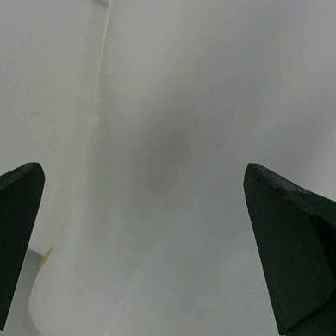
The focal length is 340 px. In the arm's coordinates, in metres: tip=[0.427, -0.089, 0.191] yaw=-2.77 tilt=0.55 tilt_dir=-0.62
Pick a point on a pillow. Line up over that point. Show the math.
Pillow: at (222, 139)
Going straight down, the gripper lands at: (212, 74)
Gap right in the picture ≈ 0.014 m
Gap up in the picture ≈ -0.060 m
Picture right, in the arm's axes = (cos(yaw), sin(yaw)) = (cos(-2.77), sin(-2.77)) = (-0.932, -0.363)
Picture up, in the arm's axes = (-sin(yaw), cos(yaw)) = (0.363, -0.932)
Move = gap right · picture right + gap up · picture up = 0.014 · (-0.932, -0.363) + (-0.060) · (0.363, -0.932) = (-0.035, 0.051) m
Target = tip + move = (0.427, -0.089) + (-0.035, 0.051) = (0.392, -0.038) m
Length of the move = √((-0.035)² + 0.051²) = 0.062 m
Lined up already (within 0.02 m)? 0.062 ≥ 0.02, so no
